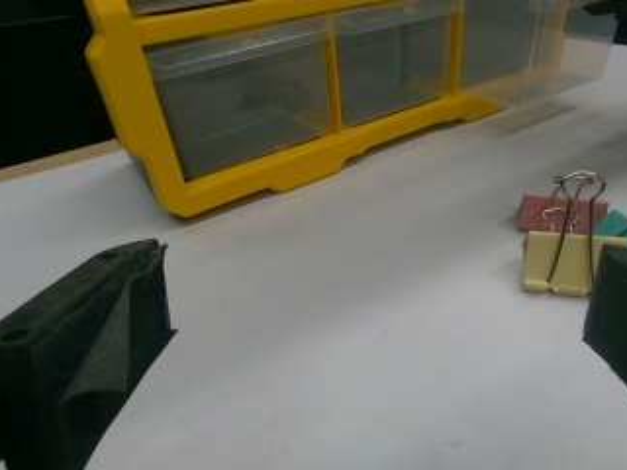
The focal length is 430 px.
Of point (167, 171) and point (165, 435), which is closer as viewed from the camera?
point (165, 435)

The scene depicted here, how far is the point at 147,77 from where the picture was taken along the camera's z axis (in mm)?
228

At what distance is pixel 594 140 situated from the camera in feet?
1.06

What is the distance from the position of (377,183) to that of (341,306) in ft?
0.41

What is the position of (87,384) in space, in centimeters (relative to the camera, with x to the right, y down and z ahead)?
(-3.5, 2.3, 6.6)

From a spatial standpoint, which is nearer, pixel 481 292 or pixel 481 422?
pixel 481 422

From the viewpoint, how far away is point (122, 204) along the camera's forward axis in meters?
0.32

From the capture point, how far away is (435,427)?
153 millimetres

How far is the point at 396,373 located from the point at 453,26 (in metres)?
0.28

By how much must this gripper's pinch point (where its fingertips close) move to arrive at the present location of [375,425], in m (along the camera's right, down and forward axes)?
(0.008, 0.063, 0.043)

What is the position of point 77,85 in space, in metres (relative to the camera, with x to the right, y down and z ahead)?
(-0.559, -0.356, 1.030)

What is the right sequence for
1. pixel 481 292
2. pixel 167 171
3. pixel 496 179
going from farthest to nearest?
pixel 496 179 > pixel 167 171 > pixel 481 292

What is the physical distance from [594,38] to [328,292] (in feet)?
0.96

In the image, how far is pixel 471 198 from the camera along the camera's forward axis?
27.4 cm

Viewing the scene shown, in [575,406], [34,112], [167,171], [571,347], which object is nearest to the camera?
[575,406]

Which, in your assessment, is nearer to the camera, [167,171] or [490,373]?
[490,373]

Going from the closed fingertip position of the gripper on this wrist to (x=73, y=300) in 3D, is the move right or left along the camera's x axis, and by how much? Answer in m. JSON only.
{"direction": "left", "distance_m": 0.052}

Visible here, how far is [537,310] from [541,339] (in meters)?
0.02

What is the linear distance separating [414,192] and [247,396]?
177mm

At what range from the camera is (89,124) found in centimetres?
108.3

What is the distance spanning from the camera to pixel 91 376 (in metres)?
0.07

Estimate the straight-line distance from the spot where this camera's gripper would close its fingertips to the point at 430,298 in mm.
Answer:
105

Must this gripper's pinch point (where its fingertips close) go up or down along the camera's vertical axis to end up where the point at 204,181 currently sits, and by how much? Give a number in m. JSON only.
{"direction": "up", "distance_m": 0.042}

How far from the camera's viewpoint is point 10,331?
0.195ft

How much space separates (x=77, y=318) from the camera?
0.212 feet

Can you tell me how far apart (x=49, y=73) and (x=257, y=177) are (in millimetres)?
980

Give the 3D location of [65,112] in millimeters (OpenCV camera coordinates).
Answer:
(-598, -296, 1051)
